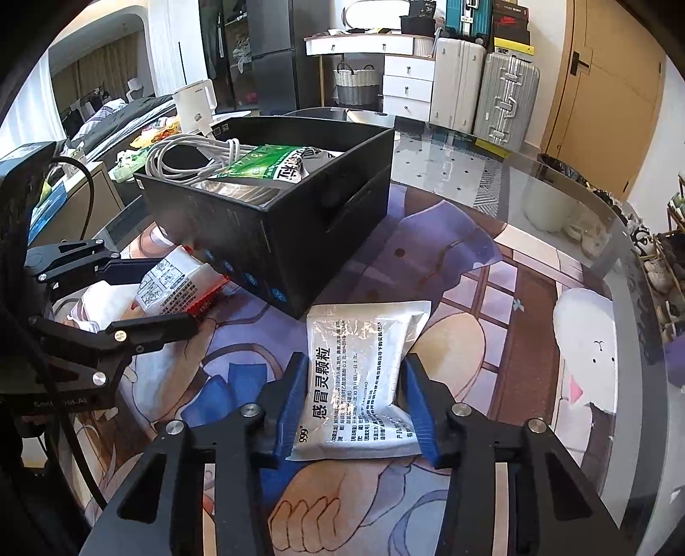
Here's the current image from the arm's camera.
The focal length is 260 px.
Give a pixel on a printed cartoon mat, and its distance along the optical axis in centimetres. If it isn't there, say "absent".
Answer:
(492, 299), 15.6 centimetres
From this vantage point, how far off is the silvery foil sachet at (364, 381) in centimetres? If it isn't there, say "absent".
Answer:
11.3 centimetres
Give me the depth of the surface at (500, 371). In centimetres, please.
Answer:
12.7 centimetres
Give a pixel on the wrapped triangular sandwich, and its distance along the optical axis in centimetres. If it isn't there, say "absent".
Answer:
absent
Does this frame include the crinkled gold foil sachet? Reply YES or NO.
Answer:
NO
